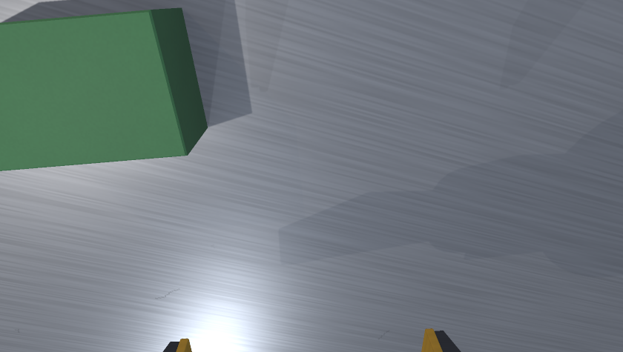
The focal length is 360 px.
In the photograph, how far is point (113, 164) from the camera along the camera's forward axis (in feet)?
0.409

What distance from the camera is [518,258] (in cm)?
14.8

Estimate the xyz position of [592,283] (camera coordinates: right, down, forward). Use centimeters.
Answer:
(12.3, 4.7, 15.5)

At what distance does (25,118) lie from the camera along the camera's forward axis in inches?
3.61

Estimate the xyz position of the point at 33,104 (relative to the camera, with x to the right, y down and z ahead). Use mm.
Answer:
(-70, -18, 90)

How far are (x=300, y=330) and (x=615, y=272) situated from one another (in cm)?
13.9

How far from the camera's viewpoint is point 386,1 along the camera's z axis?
0.104 metres

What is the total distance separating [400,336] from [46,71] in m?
0.167

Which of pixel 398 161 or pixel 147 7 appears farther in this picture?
pixel 398 161

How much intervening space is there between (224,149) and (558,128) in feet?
0.380

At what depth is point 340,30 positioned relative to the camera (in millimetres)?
107

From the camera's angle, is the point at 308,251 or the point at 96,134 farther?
the point at 308,251

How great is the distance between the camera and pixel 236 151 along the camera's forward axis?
0.124m

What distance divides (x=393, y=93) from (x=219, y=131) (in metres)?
0.059

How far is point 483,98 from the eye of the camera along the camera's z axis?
118mm

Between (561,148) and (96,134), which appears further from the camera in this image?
(561,148)

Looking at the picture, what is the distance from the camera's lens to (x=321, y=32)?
107 mm
